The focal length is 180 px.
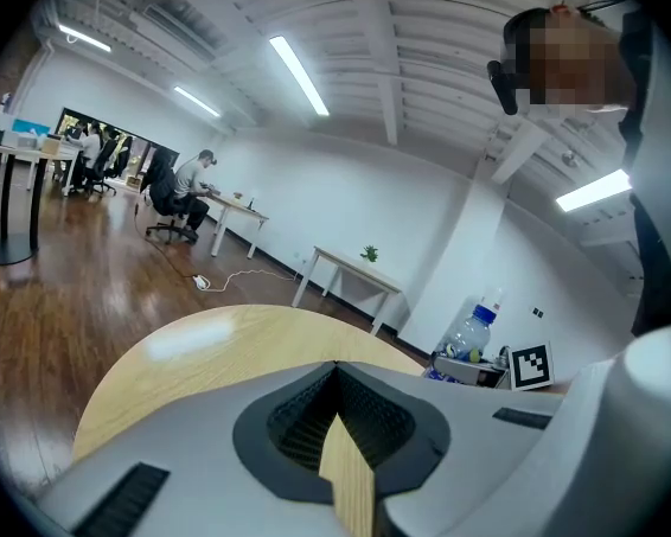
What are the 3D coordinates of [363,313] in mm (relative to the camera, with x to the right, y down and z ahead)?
(414, 674, 2617)

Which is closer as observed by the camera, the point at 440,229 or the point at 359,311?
the point at 440,229

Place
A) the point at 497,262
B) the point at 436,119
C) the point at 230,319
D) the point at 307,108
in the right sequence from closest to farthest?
the point at 230,319 → the point at 436,119 → the point at 497,262 → the point at 307,108

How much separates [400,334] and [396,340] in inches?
3.95

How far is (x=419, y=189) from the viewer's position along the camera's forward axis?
2.301 metres

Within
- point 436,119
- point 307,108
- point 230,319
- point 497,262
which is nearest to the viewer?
point 230,319

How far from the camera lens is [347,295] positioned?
2693mm

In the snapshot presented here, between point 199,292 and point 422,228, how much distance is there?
2.687 metres

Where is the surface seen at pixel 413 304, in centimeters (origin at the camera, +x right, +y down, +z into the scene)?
(109.6, 50.5, 239.7)

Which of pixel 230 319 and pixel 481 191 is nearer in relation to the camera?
pixel 230 319

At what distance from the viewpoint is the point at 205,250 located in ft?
7.034

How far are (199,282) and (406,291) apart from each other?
2457 mm

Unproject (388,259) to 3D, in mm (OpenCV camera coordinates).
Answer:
(750, -136, 2496)

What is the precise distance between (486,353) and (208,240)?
4.535 metres

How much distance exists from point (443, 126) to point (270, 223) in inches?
122.69

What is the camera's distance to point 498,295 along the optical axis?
1.688m

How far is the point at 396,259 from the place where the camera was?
2.456 m

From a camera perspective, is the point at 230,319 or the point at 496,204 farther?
the point at 496,204

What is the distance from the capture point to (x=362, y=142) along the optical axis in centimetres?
249.1

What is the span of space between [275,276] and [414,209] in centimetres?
221.8

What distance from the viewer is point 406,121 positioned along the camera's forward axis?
2033 millimetres

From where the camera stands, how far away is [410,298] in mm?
2406

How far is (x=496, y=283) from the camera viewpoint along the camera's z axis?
1962 mm
